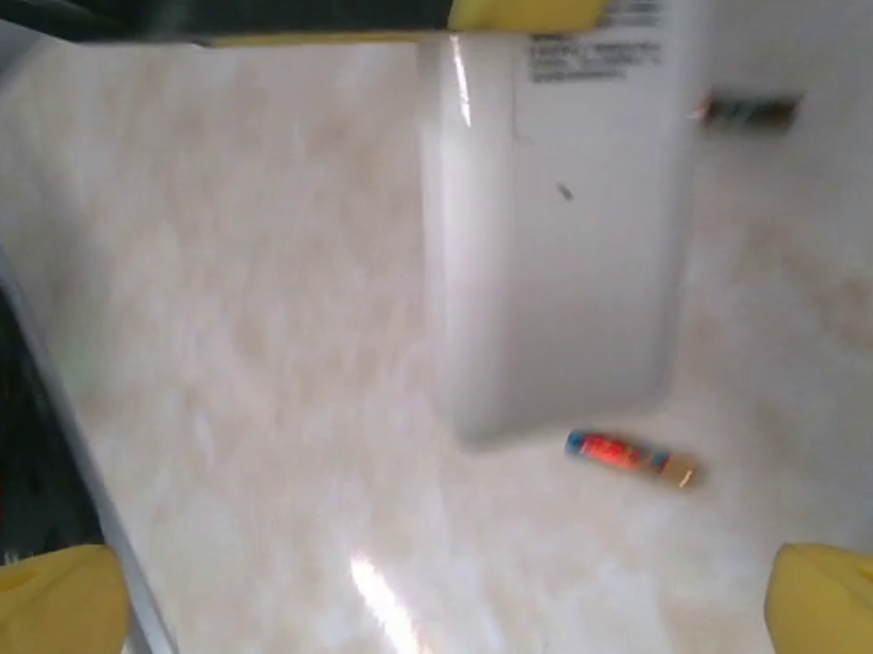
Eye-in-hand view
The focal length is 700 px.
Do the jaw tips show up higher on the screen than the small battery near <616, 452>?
no

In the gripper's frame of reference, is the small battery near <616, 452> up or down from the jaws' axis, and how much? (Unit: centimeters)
down 7.1 cm

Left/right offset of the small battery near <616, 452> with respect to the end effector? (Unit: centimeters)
right 5.9 cm

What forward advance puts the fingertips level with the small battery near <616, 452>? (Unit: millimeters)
124 mm

